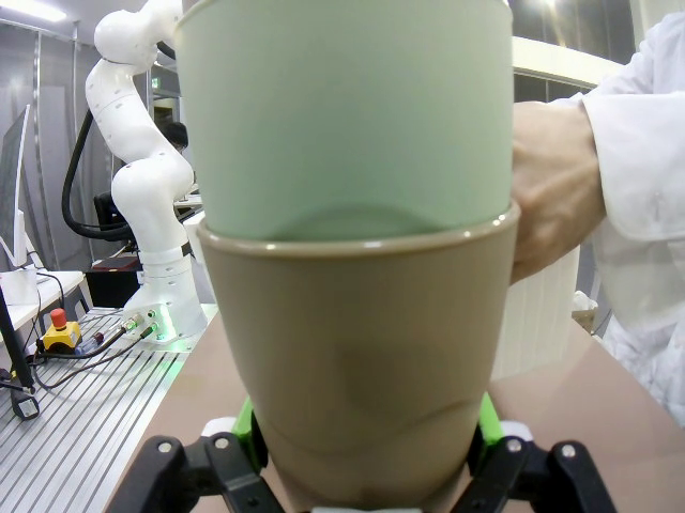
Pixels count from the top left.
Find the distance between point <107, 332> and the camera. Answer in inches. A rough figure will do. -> The camera is 32 inches from point <107, 332>.
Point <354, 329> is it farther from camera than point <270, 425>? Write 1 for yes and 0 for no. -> 0
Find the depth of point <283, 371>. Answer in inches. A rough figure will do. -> It's about 3 inches away.
